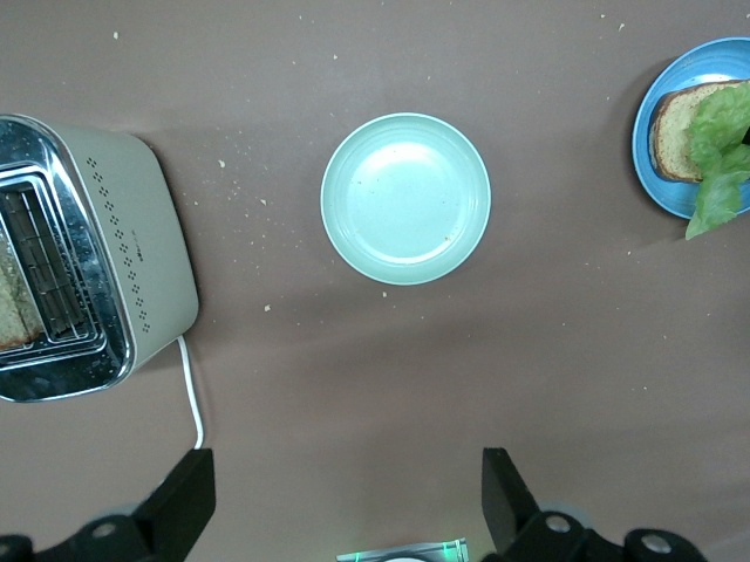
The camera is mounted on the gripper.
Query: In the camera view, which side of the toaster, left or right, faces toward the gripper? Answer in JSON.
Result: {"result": "right"}
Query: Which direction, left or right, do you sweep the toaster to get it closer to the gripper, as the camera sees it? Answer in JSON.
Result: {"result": "right"}
